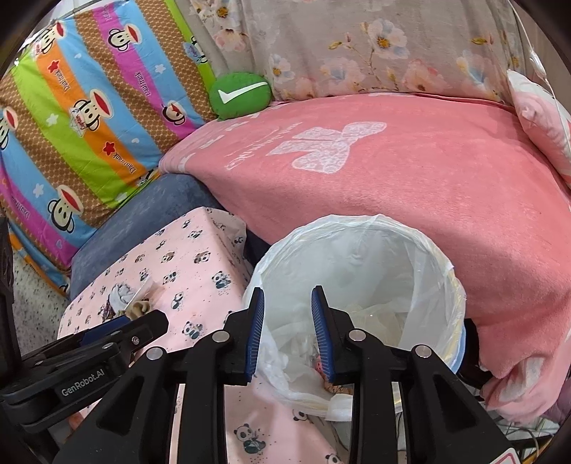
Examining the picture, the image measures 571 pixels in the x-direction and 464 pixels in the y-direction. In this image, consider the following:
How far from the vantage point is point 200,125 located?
1.067 m

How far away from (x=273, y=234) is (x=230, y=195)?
0.589ft

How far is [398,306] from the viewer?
349 mm

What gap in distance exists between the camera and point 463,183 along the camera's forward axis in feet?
0.823

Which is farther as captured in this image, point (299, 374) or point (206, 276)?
point (206, 276)

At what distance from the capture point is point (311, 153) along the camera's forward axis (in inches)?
17.04

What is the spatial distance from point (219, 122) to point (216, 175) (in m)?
0.701

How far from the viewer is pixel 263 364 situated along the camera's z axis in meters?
0.192

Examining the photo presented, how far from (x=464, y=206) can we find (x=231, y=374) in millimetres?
318

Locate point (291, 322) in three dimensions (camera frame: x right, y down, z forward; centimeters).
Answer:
(0.8, 12.8, 33.3)

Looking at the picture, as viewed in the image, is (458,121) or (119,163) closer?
(458,121)

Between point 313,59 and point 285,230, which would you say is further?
point 313,59

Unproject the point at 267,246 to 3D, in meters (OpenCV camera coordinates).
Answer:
(-0.055, 0.017, 0.644)

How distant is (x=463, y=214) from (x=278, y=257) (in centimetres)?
25.8

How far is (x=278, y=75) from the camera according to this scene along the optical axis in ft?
2.966

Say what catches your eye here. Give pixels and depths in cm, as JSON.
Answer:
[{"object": "bin", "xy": [360, 285], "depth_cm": 37.6}]

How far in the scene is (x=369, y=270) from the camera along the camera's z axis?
347 mm

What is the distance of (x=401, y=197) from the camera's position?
275 millimetres
